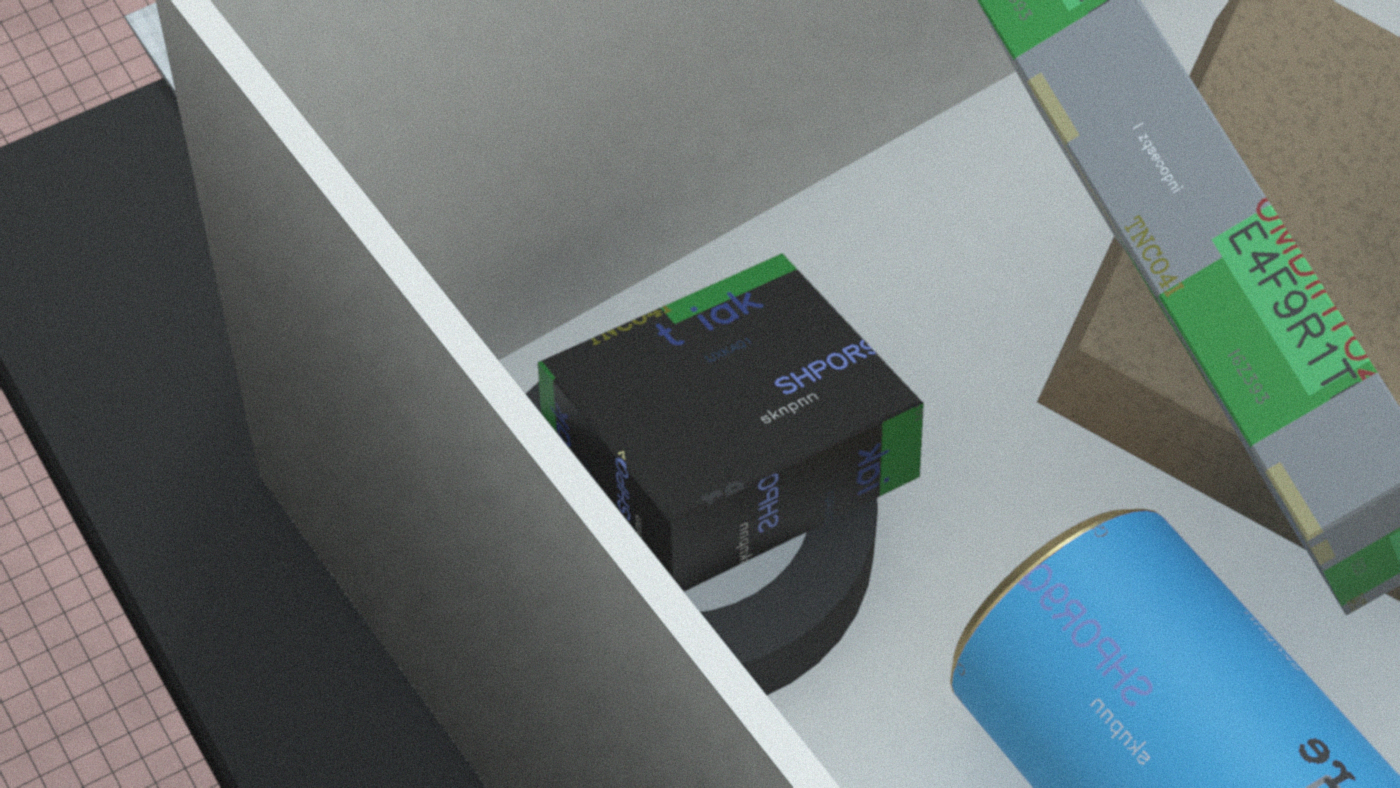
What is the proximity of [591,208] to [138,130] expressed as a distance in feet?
0.57

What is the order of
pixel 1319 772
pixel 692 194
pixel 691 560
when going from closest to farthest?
pixel 1319 772 → pixel 691 560 → pixel 692 194

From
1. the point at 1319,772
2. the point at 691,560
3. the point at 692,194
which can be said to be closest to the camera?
the point at 1319,772

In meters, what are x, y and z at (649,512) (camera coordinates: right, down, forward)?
(-0.013, 0.032, 0.822)

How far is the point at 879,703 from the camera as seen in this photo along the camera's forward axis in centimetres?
86.1

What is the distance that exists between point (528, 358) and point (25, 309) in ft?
0.51

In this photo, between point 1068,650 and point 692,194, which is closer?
point 1068,650

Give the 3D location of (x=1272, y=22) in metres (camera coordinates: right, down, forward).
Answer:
(0.165, -0.107, 0.890)

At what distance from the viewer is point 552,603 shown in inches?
27.29

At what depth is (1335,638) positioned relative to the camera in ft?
2.86

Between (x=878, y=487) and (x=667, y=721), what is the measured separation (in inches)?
8.12

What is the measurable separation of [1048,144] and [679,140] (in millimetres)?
137

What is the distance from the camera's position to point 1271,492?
831 millimetres

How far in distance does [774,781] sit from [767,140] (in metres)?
0.35

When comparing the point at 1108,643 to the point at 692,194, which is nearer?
the point at 1108,643

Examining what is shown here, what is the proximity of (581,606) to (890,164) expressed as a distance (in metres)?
0.33

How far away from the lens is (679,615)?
24.68 inches

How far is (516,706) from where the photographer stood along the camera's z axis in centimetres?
77.2

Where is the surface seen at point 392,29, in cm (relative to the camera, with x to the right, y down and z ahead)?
(-7.8, -9.2, 78.1)

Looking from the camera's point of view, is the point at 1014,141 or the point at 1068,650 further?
the point at 1014,141

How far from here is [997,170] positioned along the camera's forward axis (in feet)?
3.17

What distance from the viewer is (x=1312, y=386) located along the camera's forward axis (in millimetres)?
749

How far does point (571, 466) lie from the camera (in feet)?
2.12
